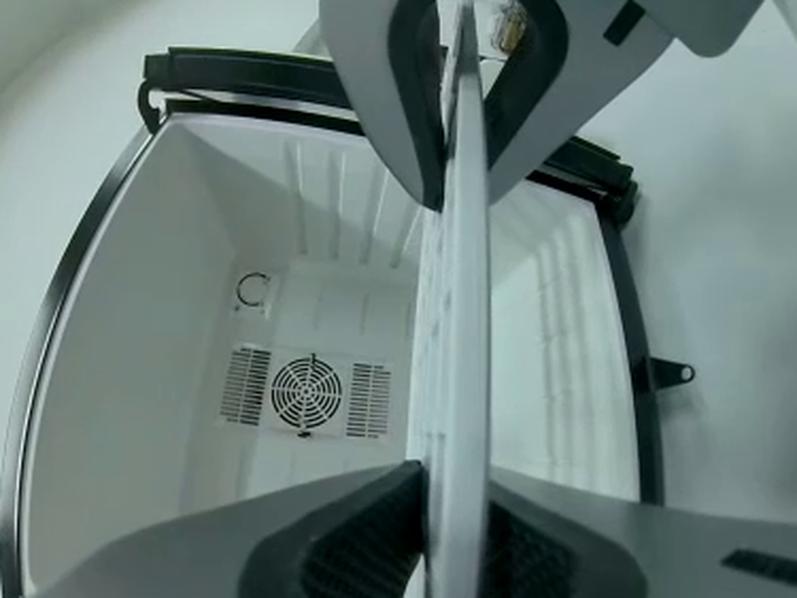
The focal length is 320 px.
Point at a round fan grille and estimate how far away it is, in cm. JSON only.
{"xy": [304, 390], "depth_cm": 37.4}
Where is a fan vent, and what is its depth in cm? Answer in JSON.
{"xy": [243, 394], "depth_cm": 35.2}
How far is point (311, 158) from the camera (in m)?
0.276
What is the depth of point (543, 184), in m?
0.319
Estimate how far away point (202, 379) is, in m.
0.341
